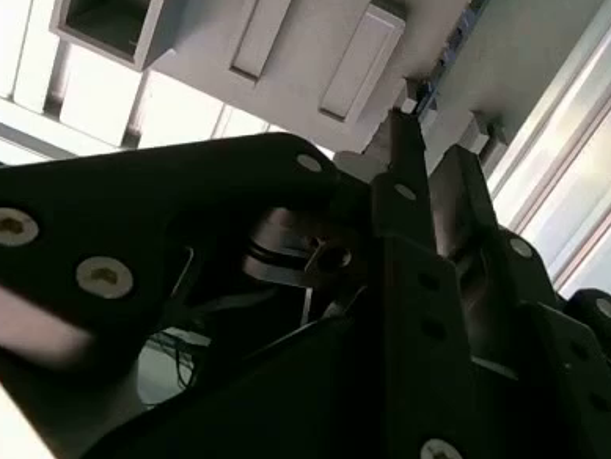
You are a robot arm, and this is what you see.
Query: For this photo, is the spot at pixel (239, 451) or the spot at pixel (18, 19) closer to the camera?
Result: the spot at pixel (239, 451)
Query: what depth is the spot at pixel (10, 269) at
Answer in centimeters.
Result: 7.4 cm
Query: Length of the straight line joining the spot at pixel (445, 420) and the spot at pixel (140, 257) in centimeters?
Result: 4.3 cm
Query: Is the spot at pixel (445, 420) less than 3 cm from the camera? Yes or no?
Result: no
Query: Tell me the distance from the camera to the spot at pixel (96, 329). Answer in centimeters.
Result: 7.2 cm
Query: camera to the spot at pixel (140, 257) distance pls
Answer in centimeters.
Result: 8.2 cm
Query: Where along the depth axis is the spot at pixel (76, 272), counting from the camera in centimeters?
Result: 7.7 cm
